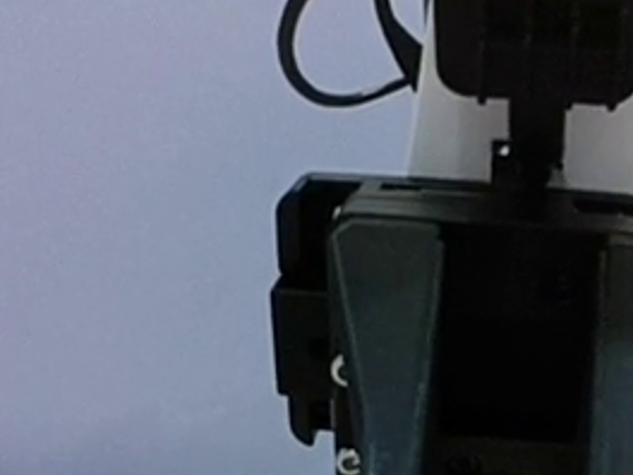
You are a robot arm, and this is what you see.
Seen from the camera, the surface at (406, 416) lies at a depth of 114 millimeters.
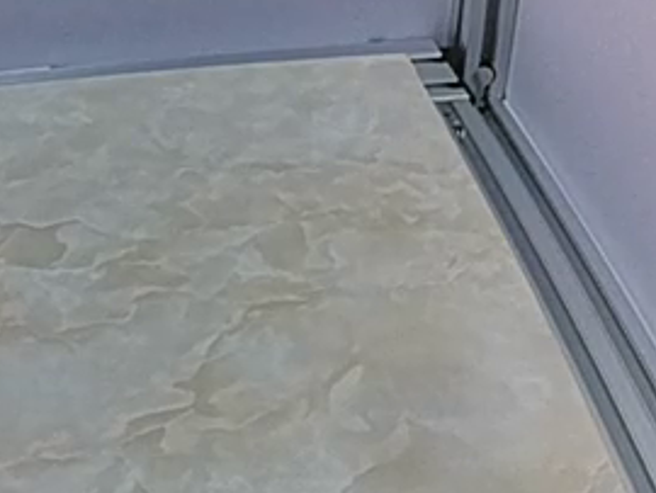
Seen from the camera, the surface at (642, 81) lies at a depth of 325 millimeters.
